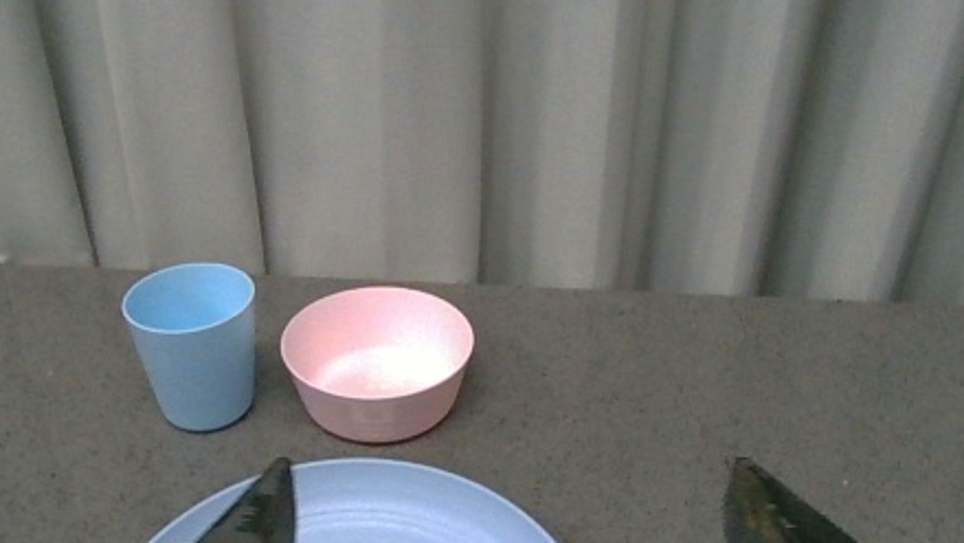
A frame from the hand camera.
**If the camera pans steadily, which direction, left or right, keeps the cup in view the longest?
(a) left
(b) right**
(a)

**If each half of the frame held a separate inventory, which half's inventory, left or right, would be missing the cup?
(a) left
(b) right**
(b)

